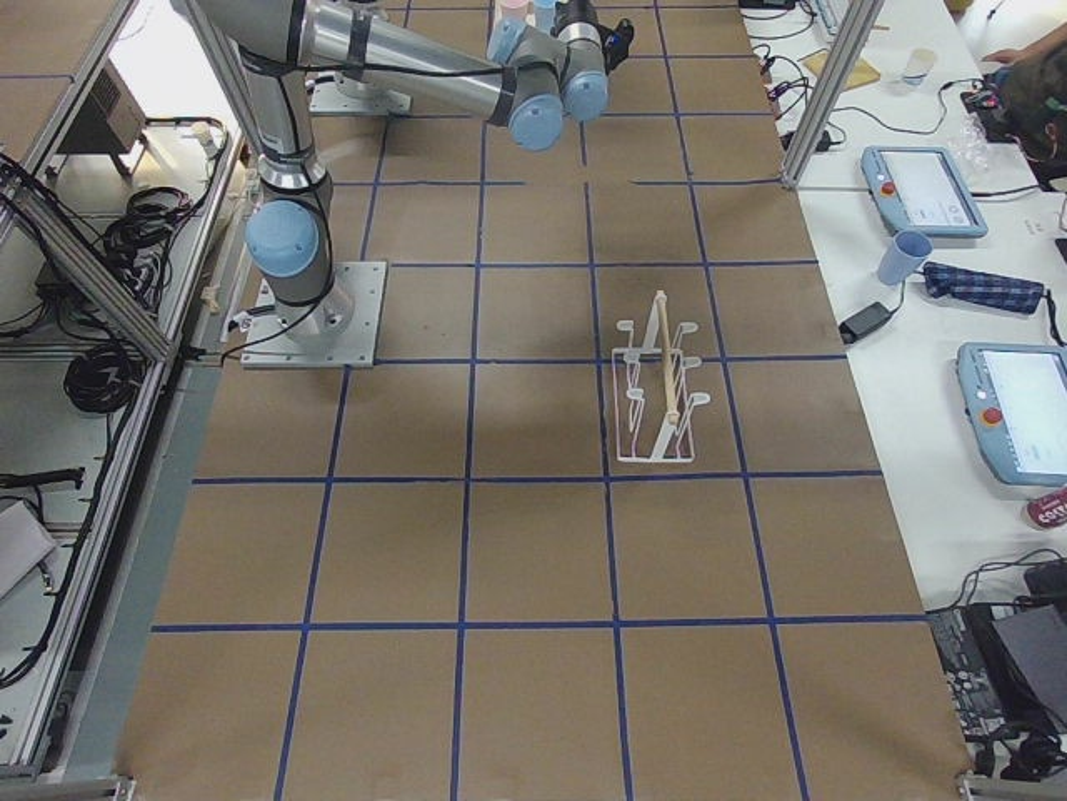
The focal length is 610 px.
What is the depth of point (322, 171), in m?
1.084
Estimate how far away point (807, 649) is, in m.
0.924
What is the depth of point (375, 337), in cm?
119.9
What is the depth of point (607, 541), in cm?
100.8
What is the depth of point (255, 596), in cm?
96.7
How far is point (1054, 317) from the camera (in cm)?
130.7
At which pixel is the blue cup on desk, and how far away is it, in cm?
(909, 249), 130.7 cm
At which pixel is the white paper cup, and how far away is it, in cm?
(917, 65), 167.4 cm
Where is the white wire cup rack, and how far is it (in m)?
(654, 403), 1.132 m
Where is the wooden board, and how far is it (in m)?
(864, 72), 1.723 m
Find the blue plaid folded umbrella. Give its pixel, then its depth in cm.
(942, 281), 132.9 cm
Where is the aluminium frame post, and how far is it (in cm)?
(857, 34), 109.8 cm
